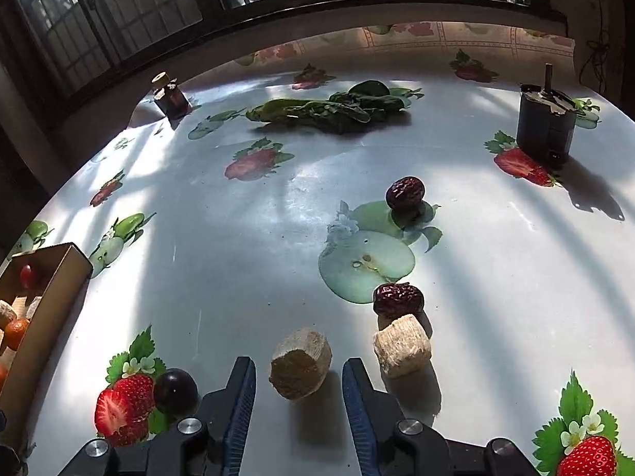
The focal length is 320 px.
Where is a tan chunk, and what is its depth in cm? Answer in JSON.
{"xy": [302, 356], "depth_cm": 12.1}
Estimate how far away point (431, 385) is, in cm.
13.7
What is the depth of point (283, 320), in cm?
18.2
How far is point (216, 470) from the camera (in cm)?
6.5
